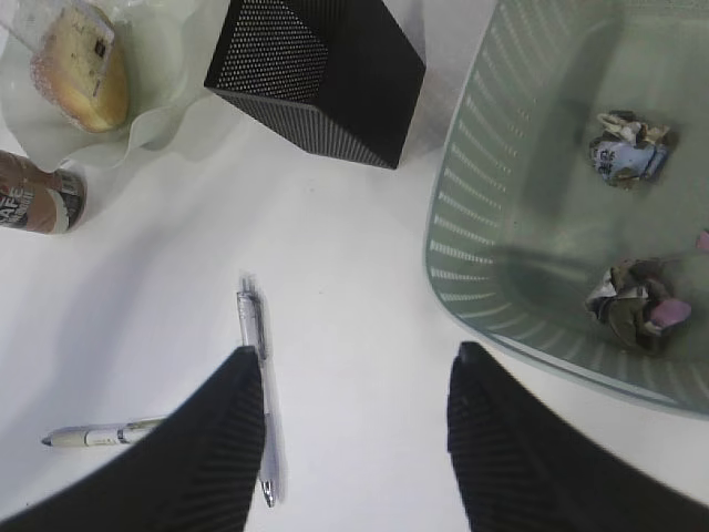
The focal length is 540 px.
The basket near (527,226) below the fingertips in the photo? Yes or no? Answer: No.
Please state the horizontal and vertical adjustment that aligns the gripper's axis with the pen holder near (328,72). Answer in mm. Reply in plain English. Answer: Move 7 mm left and 42 mm up.
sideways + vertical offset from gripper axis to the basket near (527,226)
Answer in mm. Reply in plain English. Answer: You'd move 103 mm right and 45 mm down.
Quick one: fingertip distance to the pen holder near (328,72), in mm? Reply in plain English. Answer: It measures 170 mm.
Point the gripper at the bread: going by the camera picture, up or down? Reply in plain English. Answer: Looks like up.
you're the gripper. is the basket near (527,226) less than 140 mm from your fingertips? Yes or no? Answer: No.
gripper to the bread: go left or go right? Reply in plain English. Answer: Pretty sure it's left.
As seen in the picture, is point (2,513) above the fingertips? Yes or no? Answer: No.
